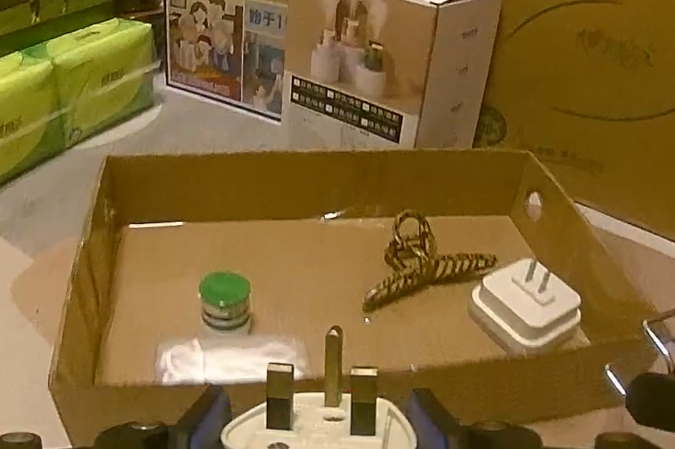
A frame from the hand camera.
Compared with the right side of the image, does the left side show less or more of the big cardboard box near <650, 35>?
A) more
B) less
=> B
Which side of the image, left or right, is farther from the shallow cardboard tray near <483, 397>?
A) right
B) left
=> B
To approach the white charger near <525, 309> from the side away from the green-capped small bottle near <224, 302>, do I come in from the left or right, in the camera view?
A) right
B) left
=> A
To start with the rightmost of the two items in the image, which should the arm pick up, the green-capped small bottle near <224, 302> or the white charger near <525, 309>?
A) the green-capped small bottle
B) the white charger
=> B
